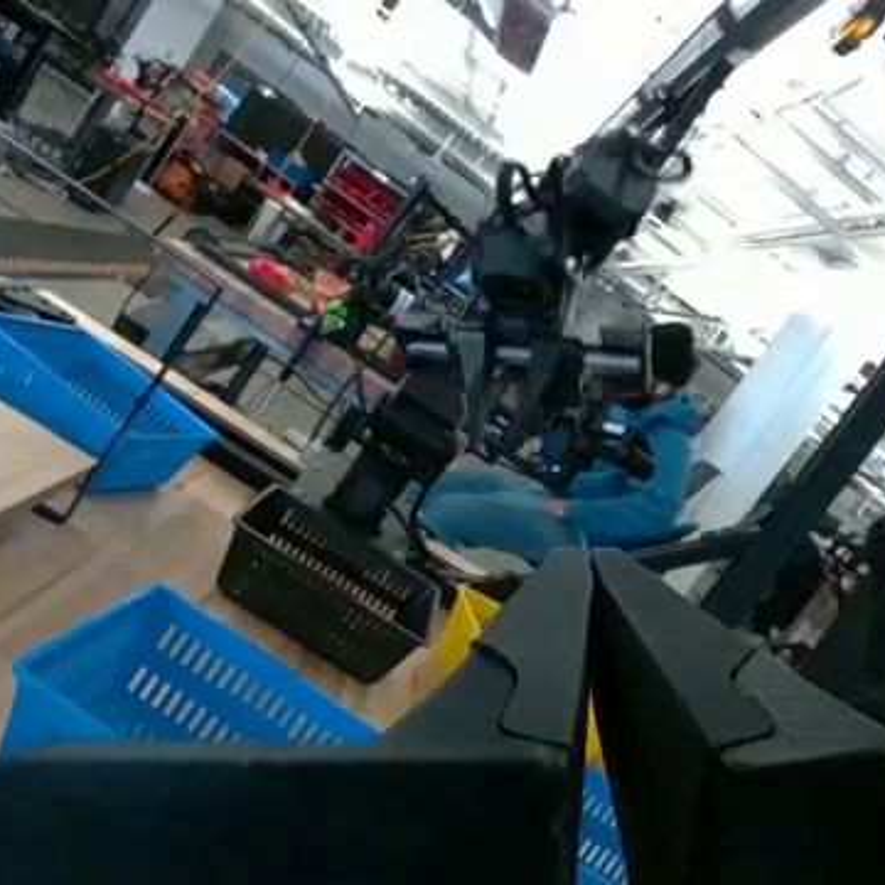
From the blue basket at (18,372), in which camera directions and by how much does the black basket at (308,576) lie? Left/right, up/down, forward/back please. Use cm.
right by 19.4 cm, down by 13.8 cm, forward by 0.9 cm
Is the black basket at (308,576) narrow enough to fit in a gripper that opens to 6 cm? Reply YES or NO.
NO
